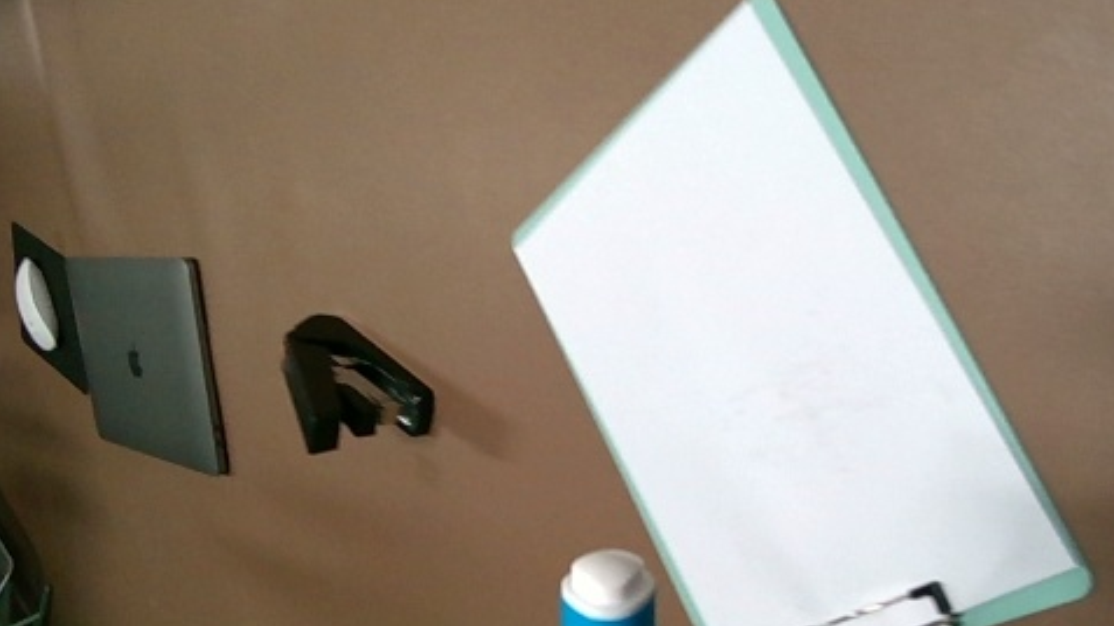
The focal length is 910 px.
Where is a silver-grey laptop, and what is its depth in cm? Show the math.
Position in the image: (141, 314)
Edges: (130, 257), (162, 458)
Apparent size = sqrt((162 - 130)^2 + (458 - 257)^2) = 204 px
True size ≈ 21.1 cm
Depth = focal length * true size / apparent size = 910 * 21.1 / 204 = 94.1 cm
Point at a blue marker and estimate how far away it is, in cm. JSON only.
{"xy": [608, 592], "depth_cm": 14.9}
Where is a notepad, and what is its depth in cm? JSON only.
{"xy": [846, 510], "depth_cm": 44.3}
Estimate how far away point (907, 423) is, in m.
0.41
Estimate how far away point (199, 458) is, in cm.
89.4
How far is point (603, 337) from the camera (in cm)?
52.5
